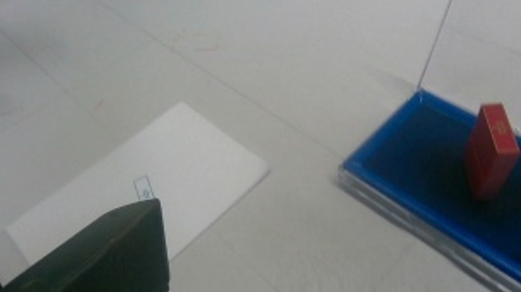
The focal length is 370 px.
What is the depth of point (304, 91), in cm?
28.9
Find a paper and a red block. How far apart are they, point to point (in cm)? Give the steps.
Paper: at (142, 190), depth ≈ 24.9 cm
Red block: at (492, 149), depth ≈ 17.5 cm
Offset across the image ≈ 20.1 cm
Depth offset = 24.9 − 17.5 = 7.4 cm
Distance = √(offset across the image² + depth offset²) = √(20.1² + 7.4²) = 21.4 cm
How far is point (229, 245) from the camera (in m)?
0.22
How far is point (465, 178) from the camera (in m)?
0.21
